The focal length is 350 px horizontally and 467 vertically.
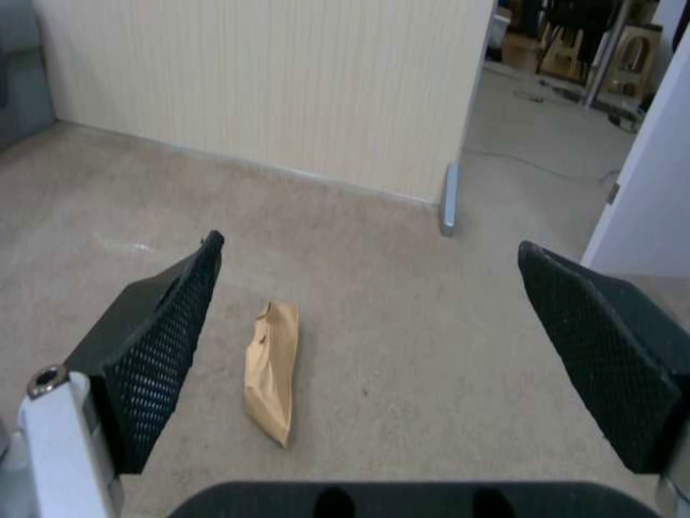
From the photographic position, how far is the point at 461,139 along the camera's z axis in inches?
40.60

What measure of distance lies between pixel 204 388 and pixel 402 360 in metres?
0.342

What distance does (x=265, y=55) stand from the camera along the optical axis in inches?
38.22

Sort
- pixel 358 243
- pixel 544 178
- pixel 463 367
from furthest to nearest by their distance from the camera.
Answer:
pixel 544 178
pixel 358 243
pixel 463 367

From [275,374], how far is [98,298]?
370 millimetres

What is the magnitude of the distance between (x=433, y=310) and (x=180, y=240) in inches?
22.63

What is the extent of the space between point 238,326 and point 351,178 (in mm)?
571

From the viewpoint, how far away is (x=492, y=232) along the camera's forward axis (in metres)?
1.057

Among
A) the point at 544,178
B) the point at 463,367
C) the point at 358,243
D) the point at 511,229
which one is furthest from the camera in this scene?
the point at 544,178

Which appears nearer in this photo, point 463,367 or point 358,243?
point 463,367

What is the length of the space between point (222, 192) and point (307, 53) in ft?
1.208

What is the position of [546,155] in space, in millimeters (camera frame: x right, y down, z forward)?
(959, -382, 1684)

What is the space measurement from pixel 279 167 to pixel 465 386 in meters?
0.740

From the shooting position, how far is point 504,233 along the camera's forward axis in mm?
1062

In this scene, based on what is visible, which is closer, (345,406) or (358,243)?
(345,406)

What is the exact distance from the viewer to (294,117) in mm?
1034

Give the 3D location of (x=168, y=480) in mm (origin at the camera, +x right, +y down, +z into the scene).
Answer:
(-229, 211, 447)

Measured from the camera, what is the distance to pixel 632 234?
93.3 centimetres

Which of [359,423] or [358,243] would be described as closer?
[359,423]

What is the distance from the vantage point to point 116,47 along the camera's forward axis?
38.63 inches

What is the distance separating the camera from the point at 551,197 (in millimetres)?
1328

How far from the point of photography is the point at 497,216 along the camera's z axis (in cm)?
113.3

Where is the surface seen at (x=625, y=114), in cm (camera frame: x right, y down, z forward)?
(215.8, -85.5, 270.5)
